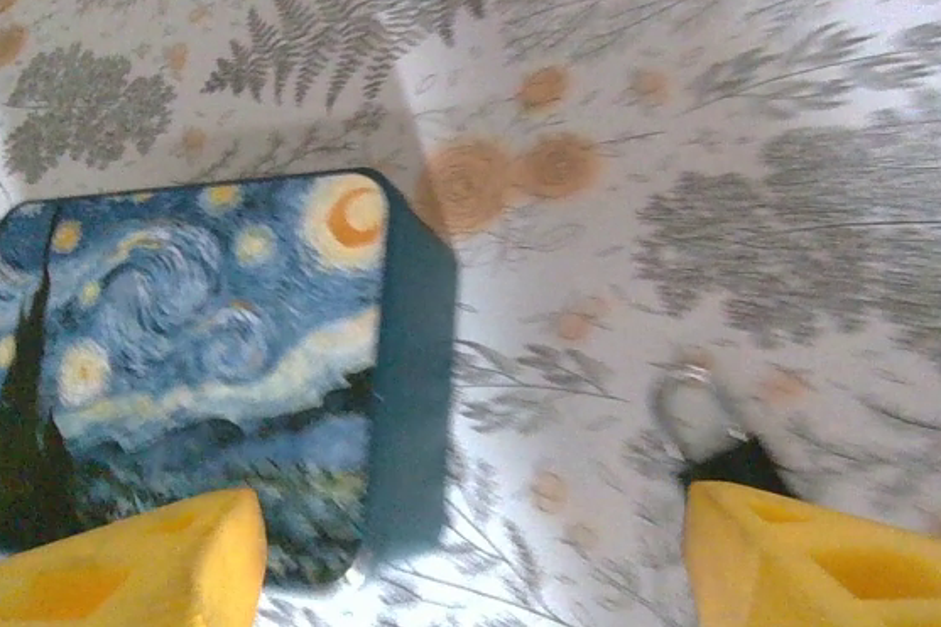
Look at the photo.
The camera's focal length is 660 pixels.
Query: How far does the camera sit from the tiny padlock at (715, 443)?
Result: Approx. 23.0 cm
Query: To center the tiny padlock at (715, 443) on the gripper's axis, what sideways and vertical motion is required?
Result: 8.7 cm right and 8.1 cm down
